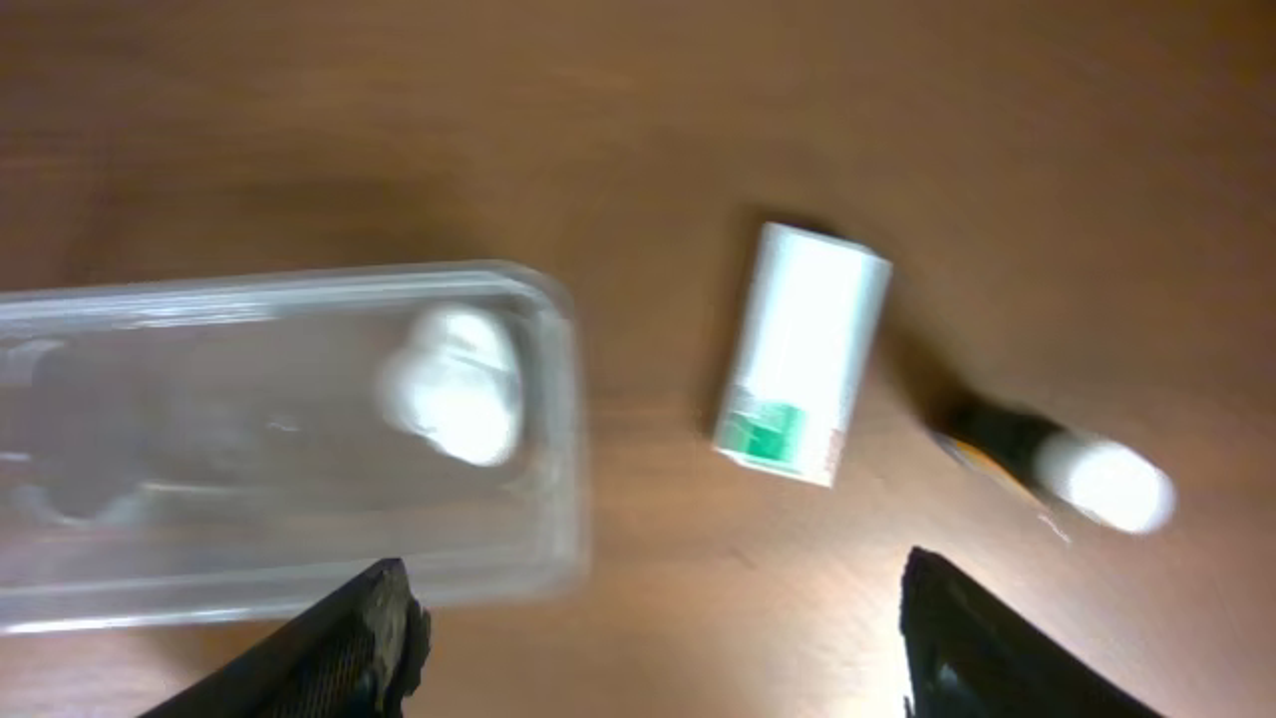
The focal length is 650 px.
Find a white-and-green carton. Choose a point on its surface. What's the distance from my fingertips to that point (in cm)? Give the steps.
Where the fingertips would meet: at (630, 594), depth ≈ 9.5 cm
White-and-green carton: at (818, 292), depth ≈ 32.9 cm
Forward = object depth - fingertip depth = 32.9 - 9.5 = 23.4 cm
Right of the fingertips ≈ 9.5 cm
Down from the fingertips ≈ -6.8 cm
Straight-line distance = √(forward² + right² + down²) = √(23.4² + 9.5² + (-6.8)²) = 26.2 cm
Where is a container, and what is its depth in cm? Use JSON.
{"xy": [214, 481], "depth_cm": 35.4}
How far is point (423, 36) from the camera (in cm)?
34.2
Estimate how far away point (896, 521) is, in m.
0.36
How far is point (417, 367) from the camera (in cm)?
25.6
